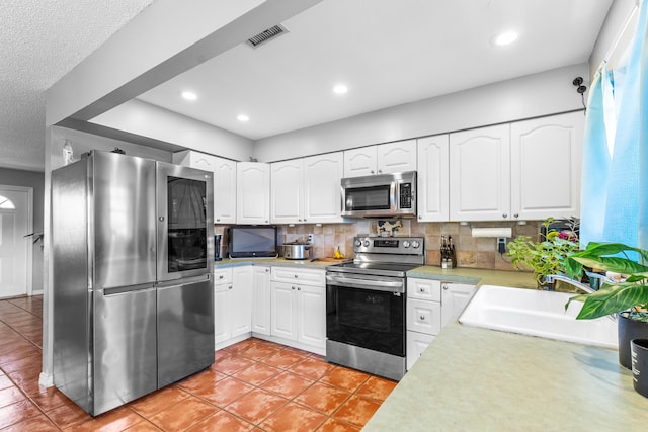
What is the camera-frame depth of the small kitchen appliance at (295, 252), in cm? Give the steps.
Edge pixels: (281, 251), (312, 251)
Actual size across the view ~ 35.7 cm
Size in pixels = 312 - 281 = 31 px
Focal length ~ 310 px
Distance = focal length * actual size / size in pixels = 310 * 35.7 / 31 = 357.0 cm
